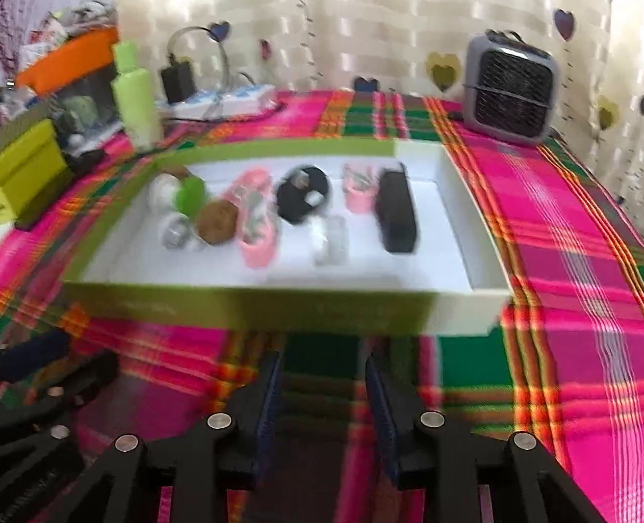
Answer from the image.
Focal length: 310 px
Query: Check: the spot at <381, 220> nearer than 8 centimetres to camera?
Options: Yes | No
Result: No
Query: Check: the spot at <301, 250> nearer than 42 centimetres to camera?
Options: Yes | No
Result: Yes
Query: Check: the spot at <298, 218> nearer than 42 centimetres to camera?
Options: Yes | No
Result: Yes
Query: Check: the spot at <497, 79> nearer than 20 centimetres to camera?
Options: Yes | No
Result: No
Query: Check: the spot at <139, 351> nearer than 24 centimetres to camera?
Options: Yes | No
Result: Yes
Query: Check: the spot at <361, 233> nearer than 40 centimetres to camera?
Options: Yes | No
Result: Yes
